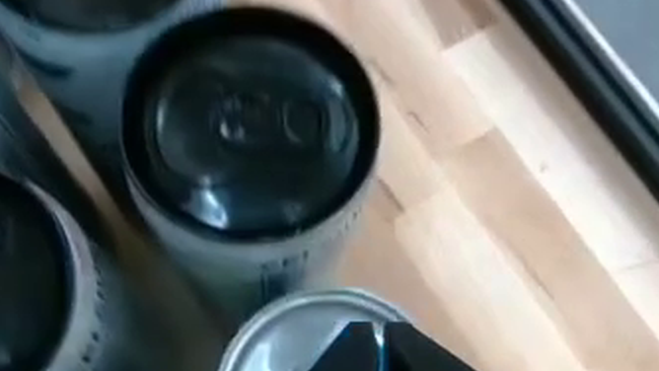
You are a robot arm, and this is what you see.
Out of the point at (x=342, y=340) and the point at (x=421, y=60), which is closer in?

The point at (x=342, y=340)

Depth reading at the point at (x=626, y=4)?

About 1518 millimeters

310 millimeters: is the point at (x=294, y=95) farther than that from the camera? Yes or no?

No

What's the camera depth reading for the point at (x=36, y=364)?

About 113 millimeters

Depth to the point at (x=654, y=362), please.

About 326 millimeters

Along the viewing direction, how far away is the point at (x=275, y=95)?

About 137 millimeters

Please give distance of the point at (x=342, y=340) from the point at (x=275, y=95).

About 62 millimeters

